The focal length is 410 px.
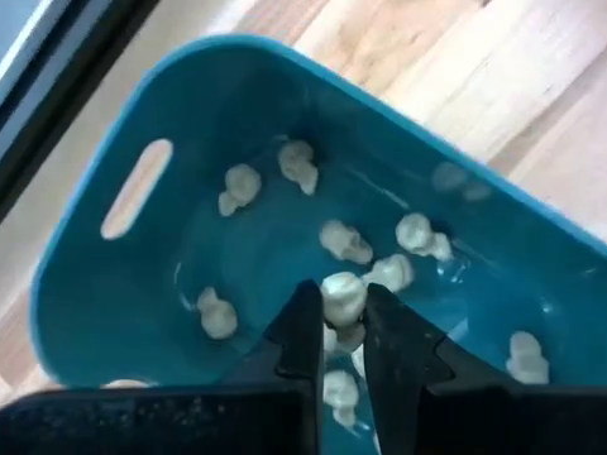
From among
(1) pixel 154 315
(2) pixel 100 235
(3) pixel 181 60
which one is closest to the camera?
(3) pixel 181 60

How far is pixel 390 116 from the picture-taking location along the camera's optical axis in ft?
0.276

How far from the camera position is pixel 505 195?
0.086m

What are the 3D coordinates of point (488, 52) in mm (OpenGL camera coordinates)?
(63, 59, -138)

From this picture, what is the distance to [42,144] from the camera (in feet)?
0.539

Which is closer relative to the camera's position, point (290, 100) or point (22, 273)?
point (290, 100)

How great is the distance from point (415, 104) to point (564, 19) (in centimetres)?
5.4

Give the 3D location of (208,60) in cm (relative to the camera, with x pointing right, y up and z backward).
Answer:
(-2.2, 3.9, -9.6)

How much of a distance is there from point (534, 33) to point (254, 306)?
0.135 m

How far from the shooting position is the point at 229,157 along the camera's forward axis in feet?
0.467

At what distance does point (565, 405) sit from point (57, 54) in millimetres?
177

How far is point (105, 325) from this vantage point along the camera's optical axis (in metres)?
0.120

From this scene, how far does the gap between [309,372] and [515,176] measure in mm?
111

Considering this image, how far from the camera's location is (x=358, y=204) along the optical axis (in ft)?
0.470

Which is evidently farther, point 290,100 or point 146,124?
point 290,100

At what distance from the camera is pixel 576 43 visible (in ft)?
0.436

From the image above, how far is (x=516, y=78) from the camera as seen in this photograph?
0.448 ft
